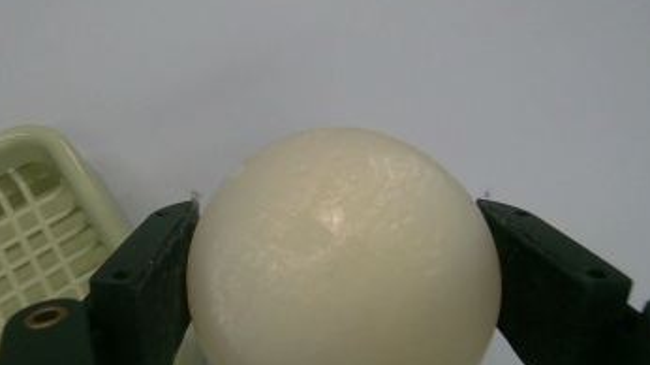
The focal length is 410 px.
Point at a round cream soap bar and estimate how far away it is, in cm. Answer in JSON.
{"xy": [344, 273], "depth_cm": 7.2}
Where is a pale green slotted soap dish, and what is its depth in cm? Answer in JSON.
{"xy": [12, 226], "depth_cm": 15.8}
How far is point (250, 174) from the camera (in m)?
0.084
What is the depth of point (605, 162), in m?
0.206
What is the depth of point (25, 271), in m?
0.150
